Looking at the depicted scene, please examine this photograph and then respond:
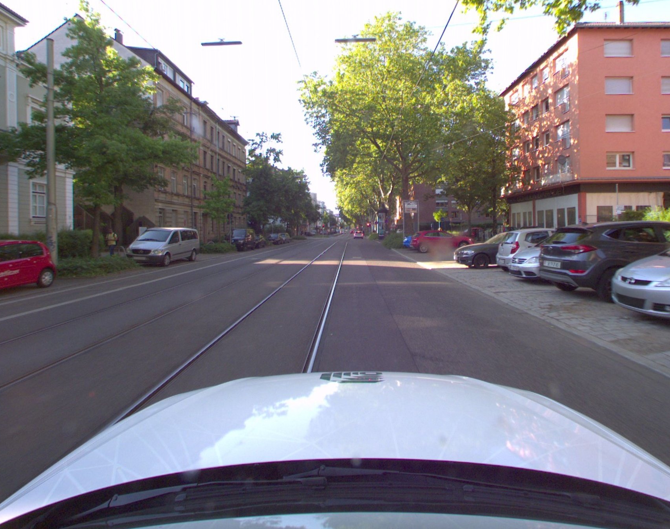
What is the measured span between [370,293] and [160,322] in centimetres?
461

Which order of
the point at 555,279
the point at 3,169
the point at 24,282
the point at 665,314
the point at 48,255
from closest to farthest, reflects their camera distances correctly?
the point at 665,314
the point at 555,279
the point at 24,282
the point at 48,255
the point at 3,169

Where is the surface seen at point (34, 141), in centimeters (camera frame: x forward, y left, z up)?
(1366, 1080, 441)

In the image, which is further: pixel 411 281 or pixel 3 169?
pixel 3 169

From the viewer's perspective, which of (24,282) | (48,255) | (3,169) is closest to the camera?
(24,282)

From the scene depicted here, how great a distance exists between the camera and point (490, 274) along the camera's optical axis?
13130 mm

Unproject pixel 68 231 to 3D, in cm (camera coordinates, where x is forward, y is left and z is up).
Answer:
(2011, 1380, 176)

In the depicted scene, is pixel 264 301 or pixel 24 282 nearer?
pixel 264 301

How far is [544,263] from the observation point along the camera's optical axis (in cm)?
857

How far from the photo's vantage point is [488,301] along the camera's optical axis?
853 centimetres

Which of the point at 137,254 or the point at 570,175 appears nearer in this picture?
the point at 137,254

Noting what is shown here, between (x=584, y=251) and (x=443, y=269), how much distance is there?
7389mm

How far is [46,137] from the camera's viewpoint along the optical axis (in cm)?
1508

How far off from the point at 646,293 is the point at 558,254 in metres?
2.57

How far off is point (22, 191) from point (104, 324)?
56.9 ft

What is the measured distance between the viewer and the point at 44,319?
722 cm

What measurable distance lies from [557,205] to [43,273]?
33982 millimetres

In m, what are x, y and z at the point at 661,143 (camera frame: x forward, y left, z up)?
(26.97, -24.54, 8.98)

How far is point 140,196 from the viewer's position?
31.0 metres

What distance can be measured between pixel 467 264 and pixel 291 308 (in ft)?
31.9

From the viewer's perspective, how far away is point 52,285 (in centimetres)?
1261

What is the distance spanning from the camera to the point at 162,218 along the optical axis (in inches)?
1298

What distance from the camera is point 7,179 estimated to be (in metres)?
17.7
